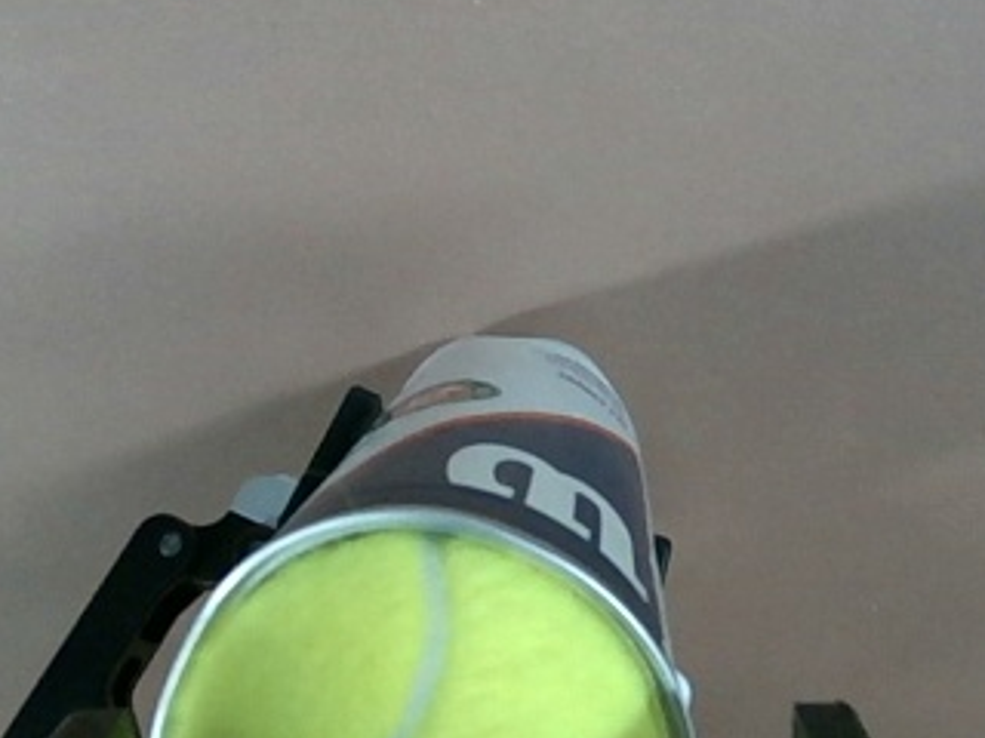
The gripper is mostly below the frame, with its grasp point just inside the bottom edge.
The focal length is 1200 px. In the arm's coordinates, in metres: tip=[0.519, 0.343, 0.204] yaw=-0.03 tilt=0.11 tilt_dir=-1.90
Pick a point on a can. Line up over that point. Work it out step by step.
Can: at (475, 631)
Going straight down, the gripper lands at: (464, 733)
Gap right in the image ≈ 0.003 m
Gap up in the image ≈ 0.021 m
Image right, in the arm's axes = (cos(yaw), sin(yaw)) = (cos(-0.03), sin(-0.03)) = (1.000, -0.030)
Image up, in the arm's axes = (-sin(yaw), cos(yaw)) = (0.030, 1.000)
Move = gap right × image right + gap up × image up = 0.003 × (1.000, -0.030) + 0.021 × (0.030, 1.000) = (0.004, 0.021) m
Goal = tip + move = (0.519, 0.343) + (0.004, 0.021) = (0.523, 0.364) m
Length of the move = √(0.004² + 0.021²) = 0.021 m
Lined up before the move (within 0.02 m)? 0.021 ≥ 0.02, so no
